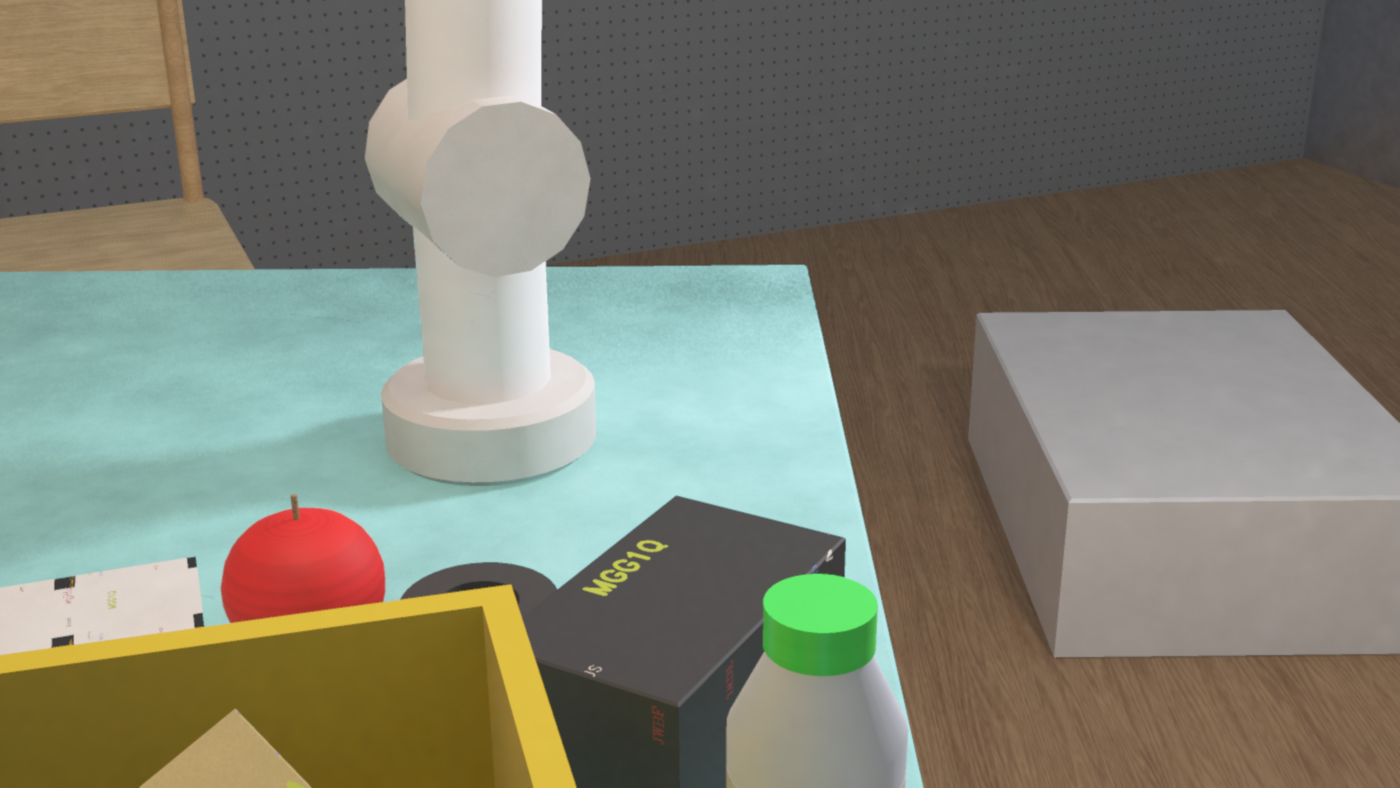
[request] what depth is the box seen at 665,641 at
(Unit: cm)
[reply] 49.7 cm.
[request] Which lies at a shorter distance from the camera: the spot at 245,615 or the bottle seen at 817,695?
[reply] The bottle seen at 817,695.
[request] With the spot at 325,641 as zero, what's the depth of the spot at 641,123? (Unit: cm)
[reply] 307.1 cm.
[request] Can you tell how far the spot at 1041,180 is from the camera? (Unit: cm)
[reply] 398.8 cm.
